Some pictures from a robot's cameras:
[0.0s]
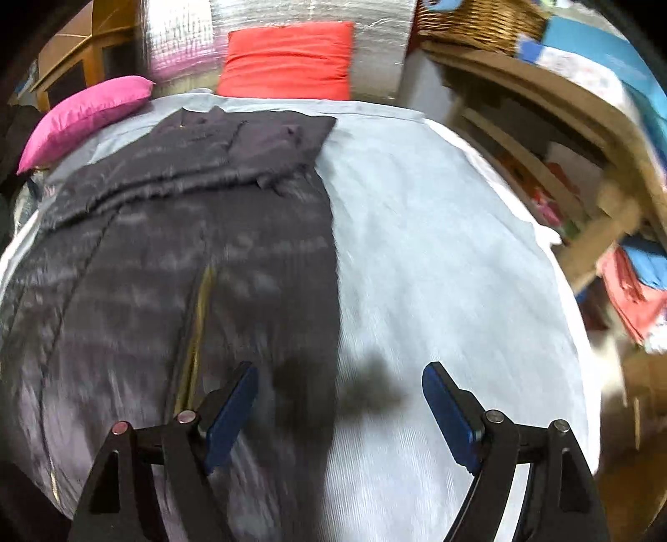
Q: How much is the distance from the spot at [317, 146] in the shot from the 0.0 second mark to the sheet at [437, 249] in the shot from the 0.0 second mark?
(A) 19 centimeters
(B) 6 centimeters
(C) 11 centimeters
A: (A) 19 centimeters
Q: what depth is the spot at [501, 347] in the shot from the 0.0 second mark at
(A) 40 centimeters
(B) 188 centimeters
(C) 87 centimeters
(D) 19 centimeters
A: (D) 19 centimeters
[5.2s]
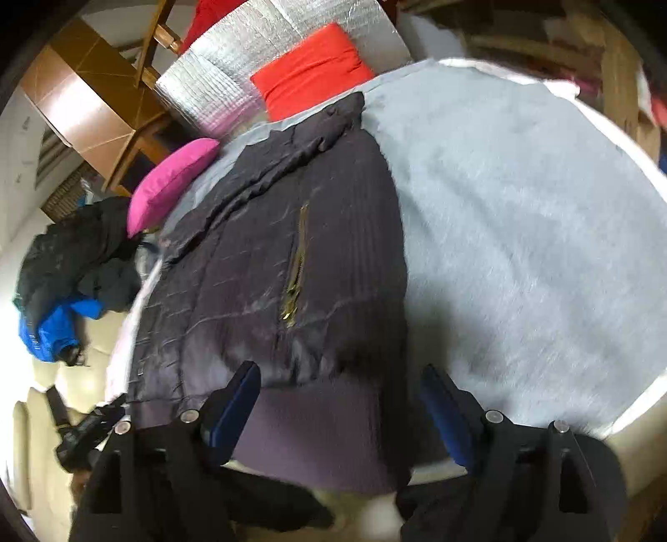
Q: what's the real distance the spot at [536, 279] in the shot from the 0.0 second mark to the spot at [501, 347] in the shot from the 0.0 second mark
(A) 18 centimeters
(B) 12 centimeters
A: (B) 12 centimeters
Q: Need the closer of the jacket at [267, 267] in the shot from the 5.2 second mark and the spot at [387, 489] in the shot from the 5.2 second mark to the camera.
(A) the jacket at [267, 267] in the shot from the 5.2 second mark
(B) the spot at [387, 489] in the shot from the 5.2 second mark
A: (B) the spot at [387, 489] in the shot from the 5.2 second mark
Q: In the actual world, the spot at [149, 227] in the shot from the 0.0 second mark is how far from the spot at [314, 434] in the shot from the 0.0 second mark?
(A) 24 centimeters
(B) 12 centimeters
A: (A) 24 centimeters
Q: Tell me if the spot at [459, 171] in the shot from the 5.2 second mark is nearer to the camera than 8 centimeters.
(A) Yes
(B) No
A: (B) No
